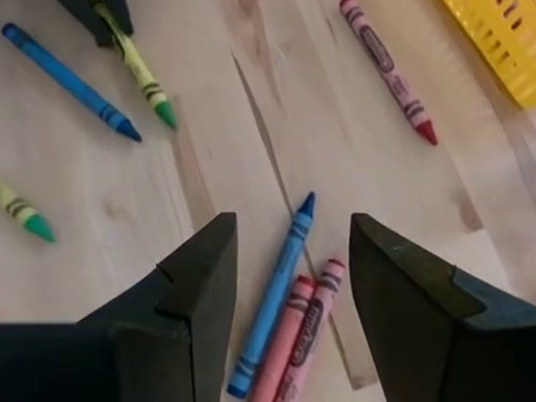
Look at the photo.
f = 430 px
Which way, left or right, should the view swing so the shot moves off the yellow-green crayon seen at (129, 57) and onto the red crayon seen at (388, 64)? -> Right.
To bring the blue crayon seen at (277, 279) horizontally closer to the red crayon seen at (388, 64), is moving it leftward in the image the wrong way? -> Yes.
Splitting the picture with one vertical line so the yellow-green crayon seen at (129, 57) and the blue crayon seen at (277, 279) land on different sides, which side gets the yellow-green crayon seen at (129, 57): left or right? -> Left.
